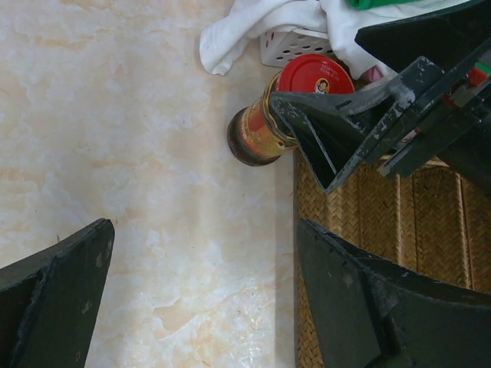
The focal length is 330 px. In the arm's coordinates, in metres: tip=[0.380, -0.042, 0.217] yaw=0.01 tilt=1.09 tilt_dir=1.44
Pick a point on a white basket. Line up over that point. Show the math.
White basket: pixel (285, 45)
Spot straight below the gripper: (154, 241)
Error right in the picture ≈ 0.124 m
Error up in the picture ≈ 0.204 m
Picture right, in the arm's axes = (cos(yaw), sin(yaw)) = (cos(0.01), sin(0.01)) = (1.000, 0.010)
Picture up, in the arm's axes = (-sin(yaw), cos(yaw)) = (-0.010, 1.000)
Move = error right · picture right + error up · picture up = 0.124 · (1.000, 0.010) + 0.204 · (-0.010, 1.000) = (0.122, 0.205) m
New position = tip + move = (0.380, -0.042) + (0.122, 0.205) = (0.502, 0.163) m
Distance to move = √(0.122² + 0.205²) = 0.239 m
Lined up already (within 0.02 m)? 0.239 ≥ 0.02, so no
